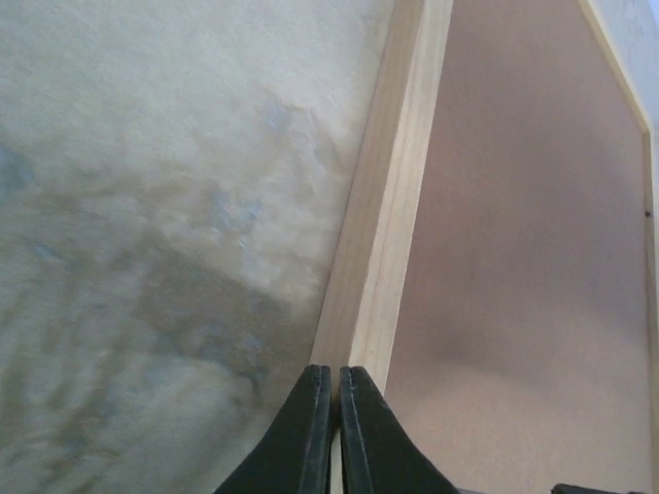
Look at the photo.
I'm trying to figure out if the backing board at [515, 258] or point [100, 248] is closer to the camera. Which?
point [100, 248]
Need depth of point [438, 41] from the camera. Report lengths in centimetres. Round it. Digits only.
14
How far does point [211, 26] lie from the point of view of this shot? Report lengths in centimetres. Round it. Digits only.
10
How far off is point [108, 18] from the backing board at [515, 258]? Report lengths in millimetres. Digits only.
170
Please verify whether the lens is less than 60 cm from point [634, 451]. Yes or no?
Yes.
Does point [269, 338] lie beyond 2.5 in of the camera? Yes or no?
Yes.
